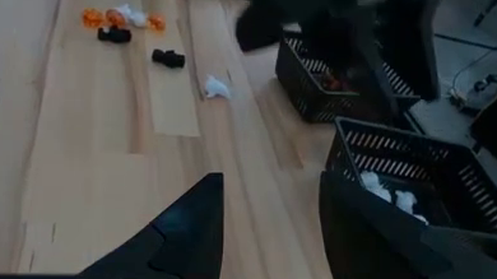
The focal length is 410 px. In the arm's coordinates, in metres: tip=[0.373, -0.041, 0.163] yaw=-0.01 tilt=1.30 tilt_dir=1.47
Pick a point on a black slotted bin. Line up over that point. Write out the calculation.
Black slotted bin: pixel (426, 166)
Spot straight below the gripper: below the picture
Offset right in the picture ~ 0.248 m
Offset up in the picture ~ 0.230 m
Picture right, in the arm's axes = (cos(yaw), sin(yaw)) = (cos(-0.01), sin(-0.01)) = (1.000, -0.010)
Picture up, in the arm's axes = (-sin(yaw), cos(yaw)) = (0.010, 1.000)
Move = offset right * picture right + offset up * picture up = 0.248 * (1.000, -0.010) + 0.230 * (0.010, 1.000) = (0.250, 0.228) m
Goal = tip + move = (0.373, -0.041) + (0.250, 0.228) = (0.623, 0.187) m
Distance to move = sqrt(0.250**2 + 0.228**2) = 0.338 m
Lined up before the move (within 0.02 m)? 0.338 >= 0.02, so no
